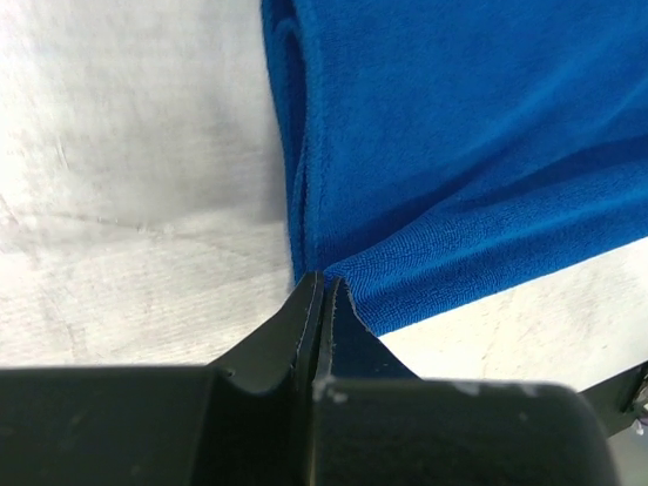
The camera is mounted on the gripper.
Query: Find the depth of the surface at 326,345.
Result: 3.5 in
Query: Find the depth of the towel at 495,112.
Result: 7.3 in
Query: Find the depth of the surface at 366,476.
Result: 1.1 in
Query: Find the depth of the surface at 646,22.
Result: 7.8 in
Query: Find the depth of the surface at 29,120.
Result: 5.3 in
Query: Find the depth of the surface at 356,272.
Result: 6.4 in
